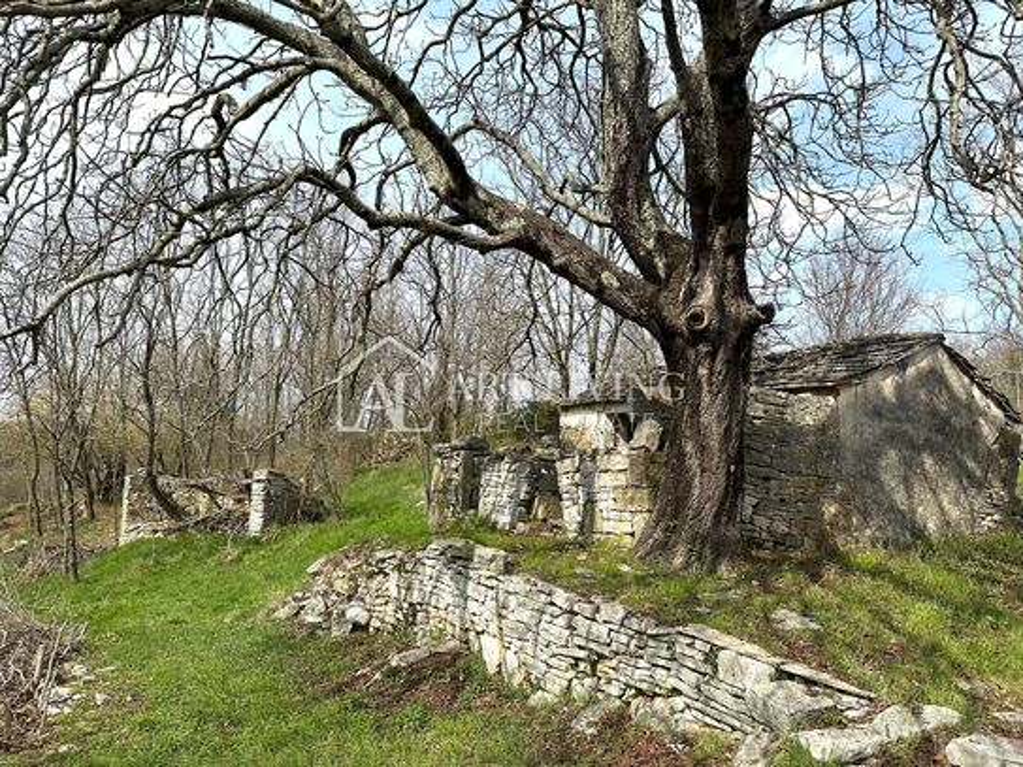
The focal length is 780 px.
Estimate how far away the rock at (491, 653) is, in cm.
723.0
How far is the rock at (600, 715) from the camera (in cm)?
561.3
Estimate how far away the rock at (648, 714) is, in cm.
532.4
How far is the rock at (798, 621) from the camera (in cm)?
555.9
